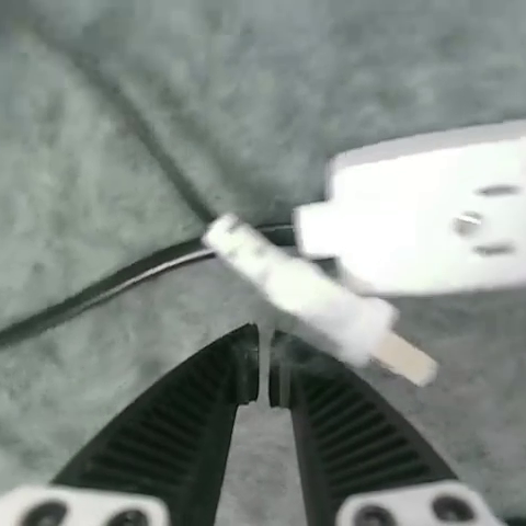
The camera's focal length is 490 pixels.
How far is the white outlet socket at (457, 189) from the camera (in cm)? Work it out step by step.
Physical size ≈ 3.6 cm
Endpoints: (451, 131), (470, 291)
Apparent size = √((470 - 451)² + (291 - 131)²) = 161 px
Distance from the camera = focal length × physical size / apparent size = 490 × 3.6 / 161 = 11.0 cm
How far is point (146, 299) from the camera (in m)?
0.126
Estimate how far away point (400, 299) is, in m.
0.131
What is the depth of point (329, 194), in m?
0.119
